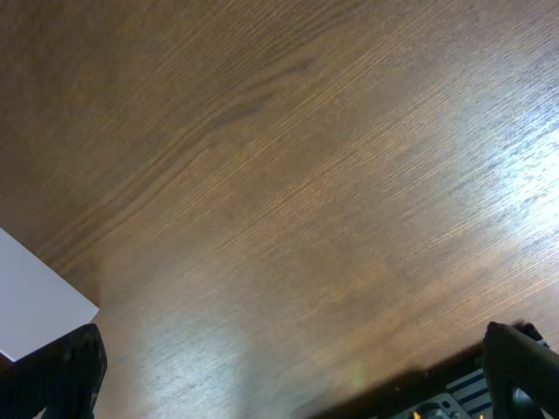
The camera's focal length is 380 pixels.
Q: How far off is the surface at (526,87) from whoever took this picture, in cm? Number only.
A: 27.3
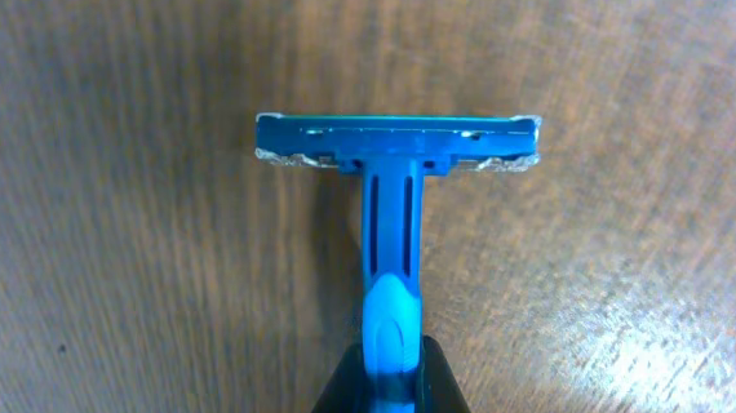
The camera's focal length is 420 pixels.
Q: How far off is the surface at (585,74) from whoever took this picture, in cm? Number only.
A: 6.3
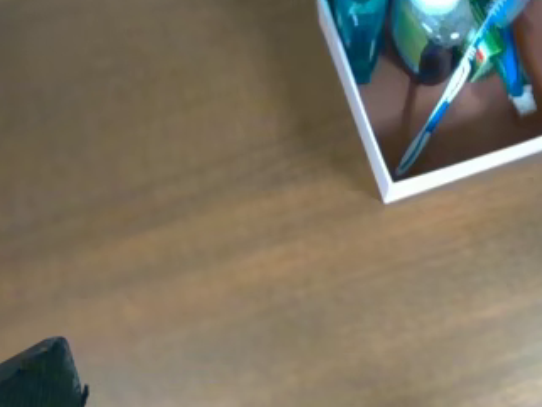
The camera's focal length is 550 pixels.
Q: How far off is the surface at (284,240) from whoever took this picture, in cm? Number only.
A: 50.0
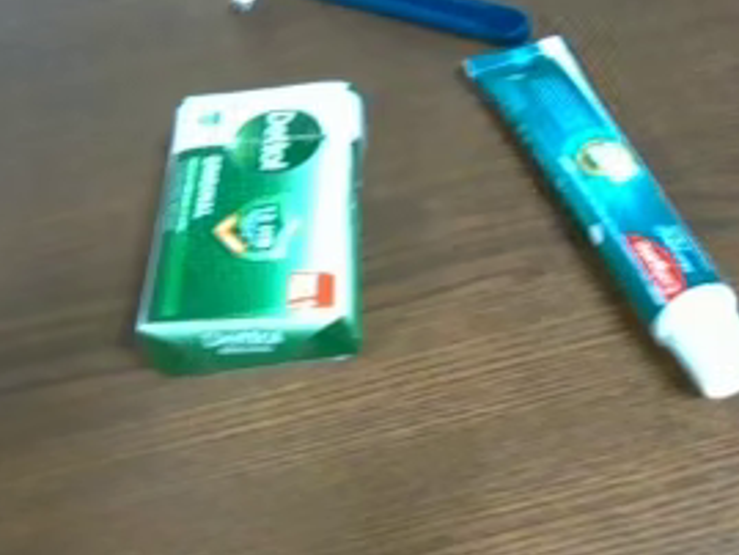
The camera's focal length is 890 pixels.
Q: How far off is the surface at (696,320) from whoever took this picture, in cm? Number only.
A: 22.1
